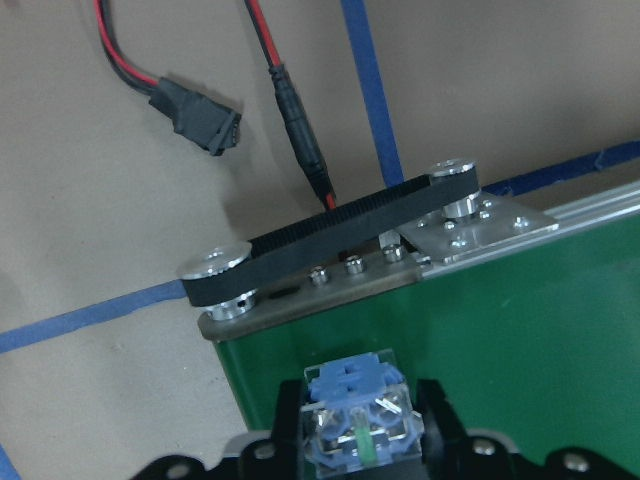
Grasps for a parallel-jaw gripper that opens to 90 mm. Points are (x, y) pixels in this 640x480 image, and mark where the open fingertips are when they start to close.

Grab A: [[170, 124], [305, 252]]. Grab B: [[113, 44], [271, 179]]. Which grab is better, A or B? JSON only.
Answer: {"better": "B", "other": "finger_hits_object"}

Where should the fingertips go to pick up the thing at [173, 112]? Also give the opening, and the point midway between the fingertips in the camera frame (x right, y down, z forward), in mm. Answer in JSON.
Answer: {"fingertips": [[172, 156], [223, 72]], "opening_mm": 43, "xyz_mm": [-55, -56, 205]}

